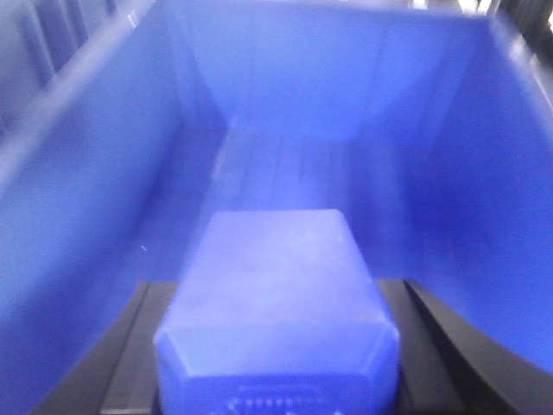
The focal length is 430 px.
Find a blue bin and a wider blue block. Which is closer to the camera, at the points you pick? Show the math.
Blue bin: pixel (403, 120), depth ≈ 51.1 cm
Wider blue block: pixel (277, 323), depth ≈ 7.3 cm
Compare the depths: 7.3 < 51.1
Closer: wider blue block
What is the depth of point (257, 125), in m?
0.534
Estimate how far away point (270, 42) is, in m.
0.465
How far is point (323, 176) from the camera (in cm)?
49.1
